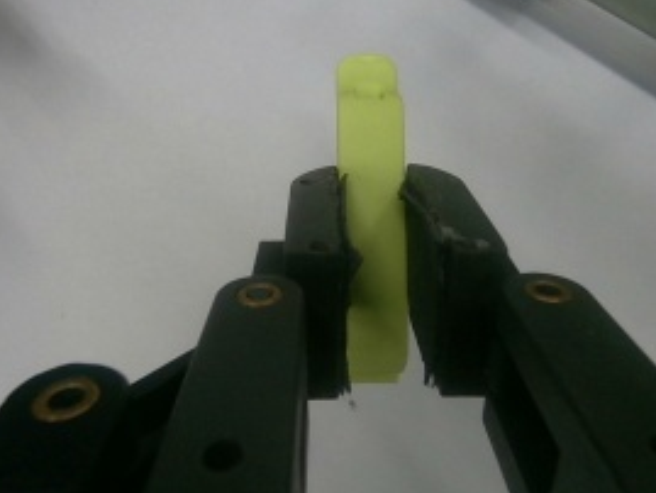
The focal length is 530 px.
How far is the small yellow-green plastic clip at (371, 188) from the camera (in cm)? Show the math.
Physical size ≈ 5.8 cm
Edges: (369, 57), (375, 381)
Apparent size = √((375 - 369)² + (381 - 57)²) = 324 px
Depth = focal length · physical size / apparent size = 530 · 5.8 / 324 = 9.5 cm
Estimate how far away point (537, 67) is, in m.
0.156
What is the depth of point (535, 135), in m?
0.153
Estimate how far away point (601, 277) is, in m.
0.140
